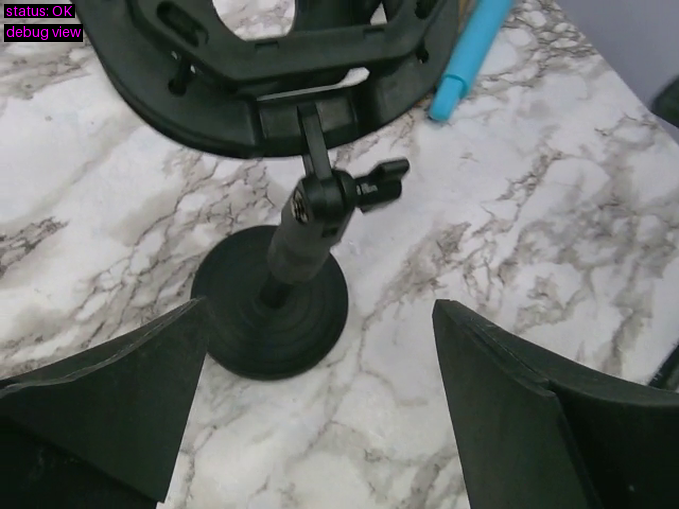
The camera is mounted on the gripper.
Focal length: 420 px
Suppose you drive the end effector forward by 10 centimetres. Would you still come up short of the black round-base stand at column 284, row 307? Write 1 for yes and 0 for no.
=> 0
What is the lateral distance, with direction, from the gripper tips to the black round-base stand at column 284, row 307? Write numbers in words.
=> three centimetres to the left
